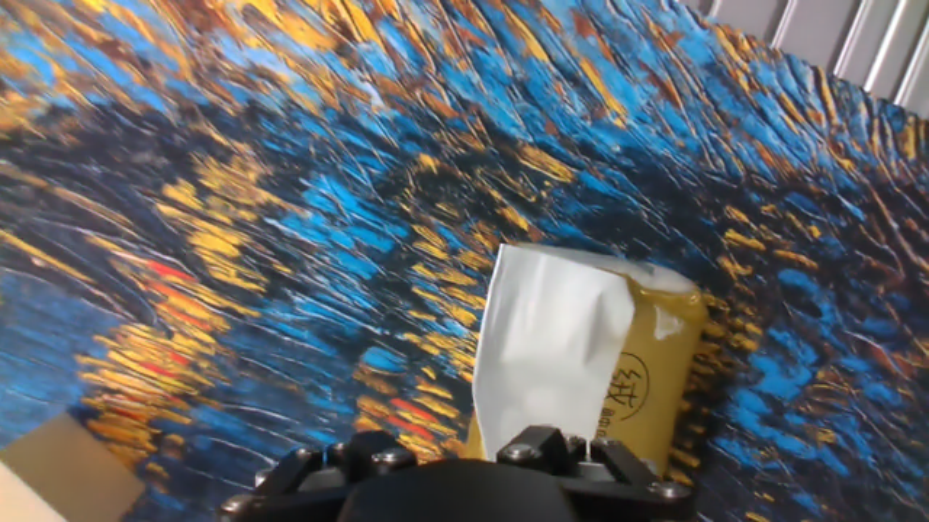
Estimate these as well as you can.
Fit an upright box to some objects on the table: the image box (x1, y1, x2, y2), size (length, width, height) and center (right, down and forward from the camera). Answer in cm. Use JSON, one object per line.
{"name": "yellow and white packet", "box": [466, 245, 707, 474], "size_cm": [10.6, 10.6, 8.1], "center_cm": [5.4, 4.8, 31.7]}

